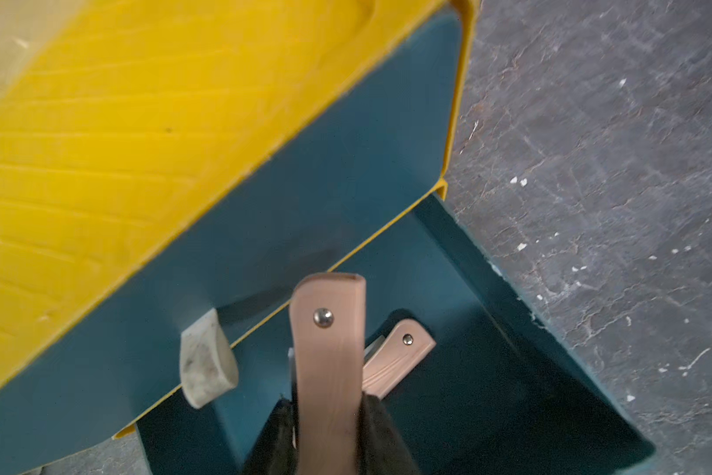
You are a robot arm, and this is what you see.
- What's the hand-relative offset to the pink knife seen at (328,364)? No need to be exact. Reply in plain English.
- The arm brings its fingertips to the pink knife seen at (328,364) by translating the gripper 0 mm right, 31 mm up and 8 mm back.
